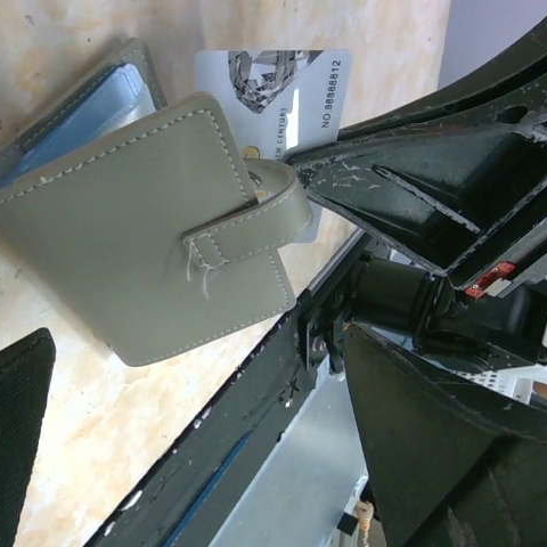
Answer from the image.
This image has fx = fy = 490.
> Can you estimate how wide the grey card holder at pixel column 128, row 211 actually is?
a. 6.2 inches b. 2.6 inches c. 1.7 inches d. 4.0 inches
d
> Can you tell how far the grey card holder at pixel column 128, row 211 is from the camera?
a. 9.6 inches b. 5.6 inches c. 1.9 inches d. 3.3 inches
b
